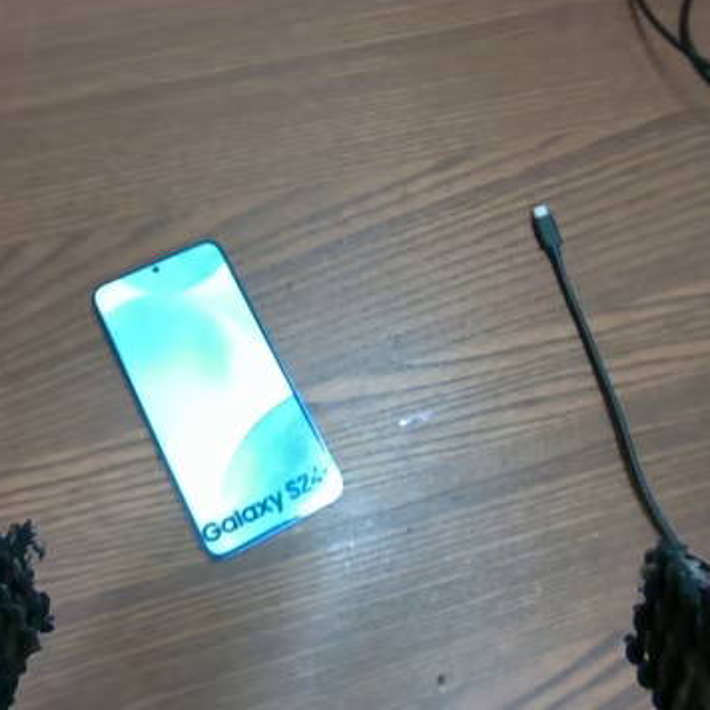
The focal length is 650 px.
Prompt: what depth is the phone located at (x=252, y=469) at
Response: 0.324 m from the camera.

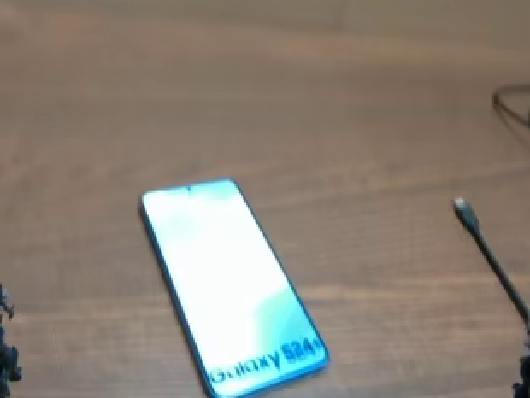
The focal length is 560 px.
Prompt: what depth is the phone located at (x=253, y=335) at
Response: 0.326 m from the camera.

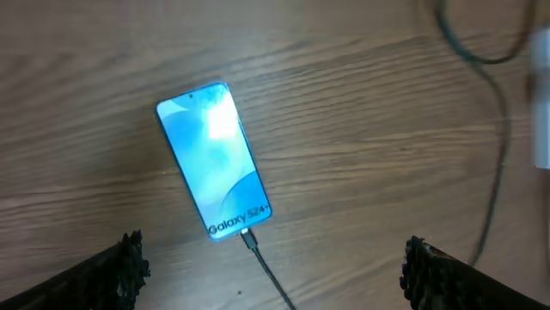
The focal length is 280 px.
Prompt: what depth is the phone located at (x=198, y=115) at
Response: 0.281 m from the camera.

